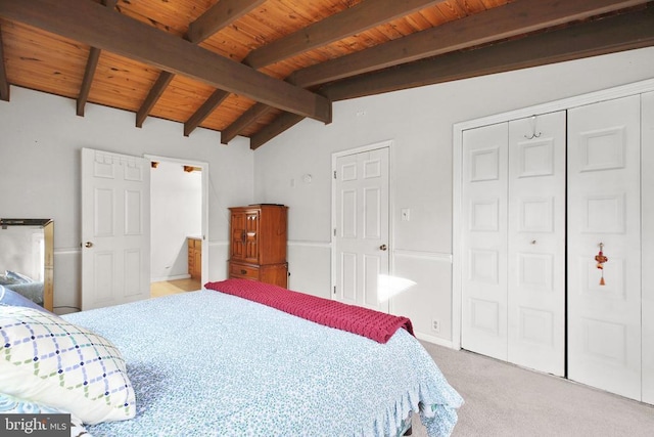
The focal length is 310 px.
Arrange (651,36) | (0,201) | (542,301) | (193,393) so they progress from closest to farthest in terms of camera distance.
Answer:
(193,393), (651,36), (542,301), (0,201)

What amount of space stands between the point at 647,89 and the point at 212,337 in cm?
307

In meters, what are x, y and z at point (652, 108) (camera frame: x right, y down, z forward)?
(2.15, -0.72, 2.07)

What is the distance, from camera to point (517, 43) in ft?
8.22

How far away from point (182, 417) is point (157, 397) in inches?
5.6

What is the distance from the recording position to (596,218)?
227 cm

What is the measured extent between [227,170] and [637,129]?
4.56m

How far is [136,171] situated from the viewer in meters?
3.92

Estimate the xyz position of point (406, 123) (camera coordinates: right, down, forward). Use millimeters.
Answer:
(832, -999, 3293)

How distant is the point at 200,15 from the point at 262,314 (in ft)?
7.95

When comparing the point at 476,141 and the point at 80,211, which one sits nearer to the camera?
the point at 476,141

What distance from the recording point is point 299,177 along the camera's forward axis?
174 inches

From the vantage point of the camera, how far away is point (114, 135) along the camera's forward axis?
3.84 m

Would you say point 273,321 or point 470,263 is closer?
point 273,321

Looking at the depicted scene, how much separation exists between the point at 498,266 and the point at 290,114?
3183 mm

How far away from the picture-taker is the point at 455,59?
2809 millimetres

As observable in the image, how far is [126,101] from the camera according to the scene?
12.4 feet

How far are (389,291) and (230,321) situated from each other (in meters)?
2.14

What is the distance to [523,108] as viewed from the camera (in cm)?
256

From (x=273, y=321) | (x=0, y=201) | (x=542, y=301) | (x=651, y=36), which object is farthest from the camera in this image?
(x=0, y=201)

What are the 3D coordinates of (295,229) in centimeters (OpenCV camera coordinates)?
(-45, 16, 449)

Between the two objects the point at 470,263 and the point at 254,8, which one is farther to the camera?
the point at 470,263

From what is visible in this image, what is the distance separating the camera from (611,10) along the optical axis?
2.02 meters
